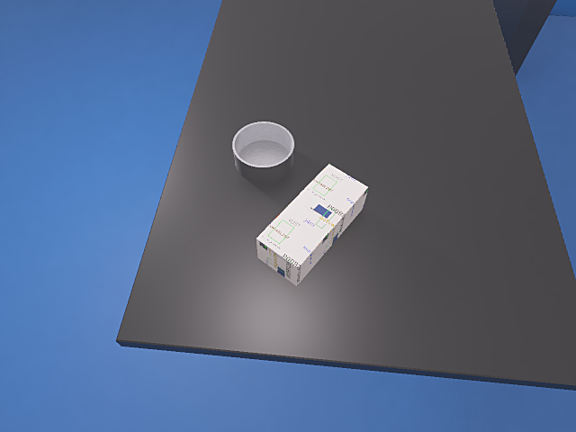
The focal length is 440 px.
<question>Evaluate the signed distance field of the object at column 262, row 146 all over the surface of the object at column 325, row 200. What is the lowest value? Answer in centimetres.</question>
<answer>about 7.2 cm</answer>
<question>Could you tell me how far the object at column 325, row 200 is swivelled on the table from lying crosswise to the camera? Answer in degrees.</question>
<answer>about 52°</answer>
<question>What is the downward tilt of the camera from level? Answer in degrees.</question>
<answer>about 56°</answer>
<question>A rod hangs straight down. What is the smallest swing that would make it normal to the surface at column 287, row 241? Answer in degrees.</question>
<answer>about 0°</answer>
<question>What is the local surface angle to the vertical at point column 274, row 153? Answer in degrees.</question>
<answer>about 90°</answer>
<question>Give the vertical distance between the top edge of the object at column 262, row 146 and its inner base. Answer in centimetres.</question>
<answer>about 4.5 cm</answer>
